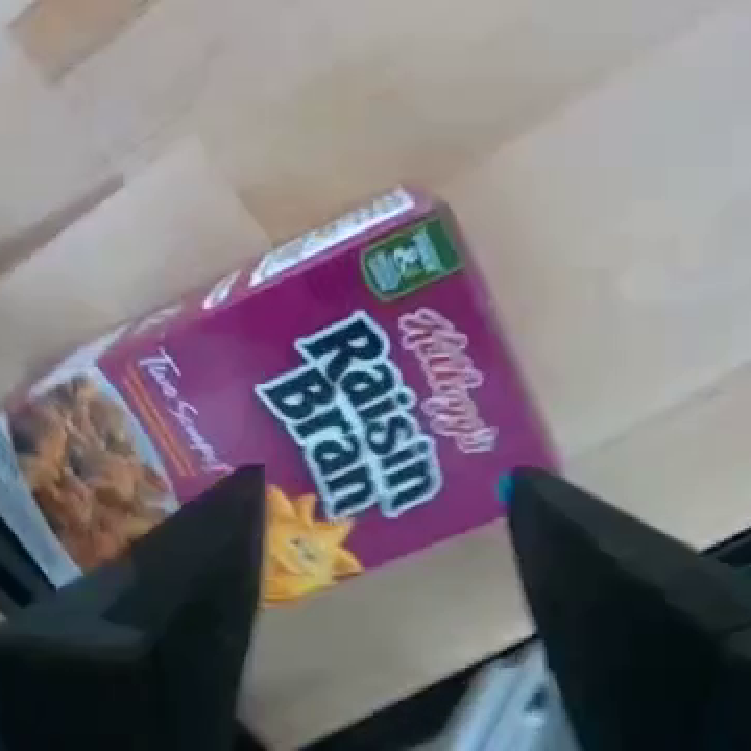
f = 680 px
[request] Along the line the hand is pointing, how far ahead of the fingertips does the pink Raisin Bran cereal box at pixel (270, 426) lie? Use a full sentence.
[reply] The pink Raisin Bran cereal box at pixel (270, 426) lies ahead of the gripper tips, along the gripper axis, by 4.4 centimetres.
[request] left or right for the pink Raisin Bran cereal box at pixel (270, 426)
Use a full sentence.
[reply] To reach the pink Raisin Bran cereal box at pixel (270, 426), the hand has to go left.
